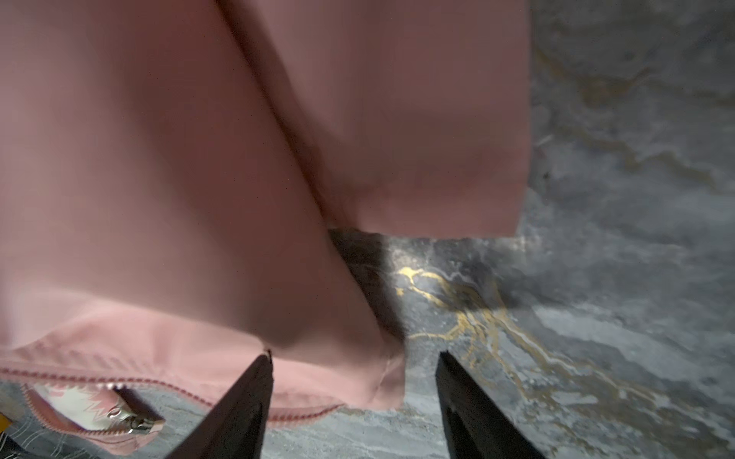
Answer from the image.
* **the spot at <265, 359> distance from viewpoint:** 8.9 cm
* **3D distance between the zipper slider @ <131, 421> and the spot at <567, 263>:** 35.2 cm
* **the spot at <637, 21> depth from viewpoint:** 6.2 cm
* **measured depth of the zipper slider @ <131, 421>:** 23.5 cm
* **camera depth of the spot at <530, 337>:** 10.4 cm
* **the spot at <439, 311> distance from the spot at <265, 359>:** 7.1 cm
